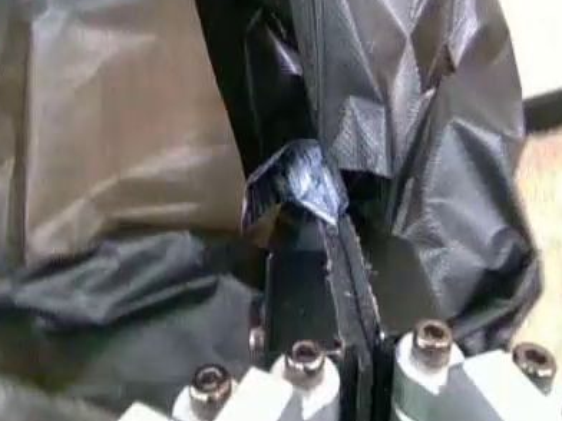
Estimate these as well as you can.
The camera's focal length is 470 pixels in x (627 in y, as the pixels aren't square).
Which has the lower depth value, the point at (544,75) or the point at (364,109)? Answer in a sentence.
In the depth comparison of the point at (544,75) and the point at (364,109), the closer one is the point at (364,109).
Find the distance between the point at (546,225) and the point at (555,181). In millimetres, please. Answer in a sentence.
A string stretched from the point at (546,225) to the point at (555,181) would measure 55 millimetres.
What's the z-distance of the point at (546,225) from the camera? In millimetres, please. Answer in a sentence.
In camera coordinates, the point at (546,225) has a depth of 561 millimetres.
Please report the distance between the lens and the point at (555,181). In millimetres, please. Answer in a sentence.
As far as I can tell, the point at (555,181) is 588 millimetres from the camera.
how far away is the point at (544,75) from the point at (364,109)
In millimetres, please. Answer in a sentence.
The real-world distance between the point at (364,109) and the point at (544,75) is approximately 571 millimetres.
